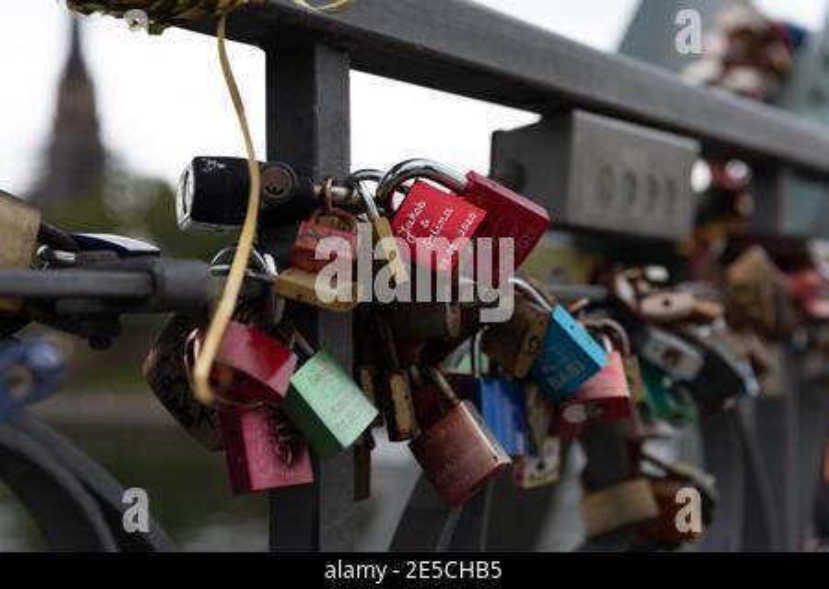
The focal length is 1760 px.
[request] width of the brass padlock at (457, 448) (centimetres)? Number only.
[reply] 3.2
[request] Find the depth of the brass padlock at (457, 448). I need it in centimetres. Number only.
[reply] 69.1
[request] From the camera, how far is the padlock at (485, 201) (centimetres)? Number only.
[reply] 68.6
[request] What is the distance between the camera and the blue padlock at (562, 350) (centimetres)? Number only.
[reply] 73.5
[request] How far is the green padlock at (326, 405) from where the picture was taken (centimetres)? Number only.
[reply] 64.7
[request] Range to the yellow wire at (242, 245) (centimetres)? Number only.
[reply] 60.9
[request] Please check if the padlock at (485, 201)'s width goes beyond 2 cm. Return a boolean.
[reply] True
